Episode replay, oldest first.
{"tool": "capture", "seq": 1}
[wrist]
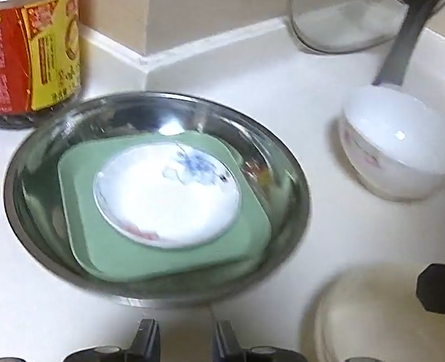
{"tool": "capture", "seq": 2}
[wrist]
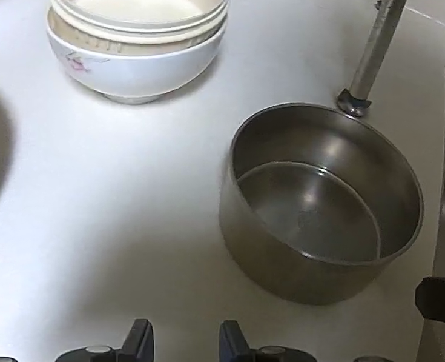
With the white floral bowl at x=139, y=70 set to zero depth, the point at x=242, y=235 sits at -0.04 m.
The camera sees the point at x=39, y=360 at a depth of 0.19 m.
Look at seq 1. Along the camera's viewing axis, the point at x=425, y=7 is 0.48 m out.
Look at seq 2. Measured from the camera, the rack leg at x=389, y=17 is 0.30 m away.
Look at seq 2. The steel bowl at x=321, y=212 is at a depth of 0.28 m.
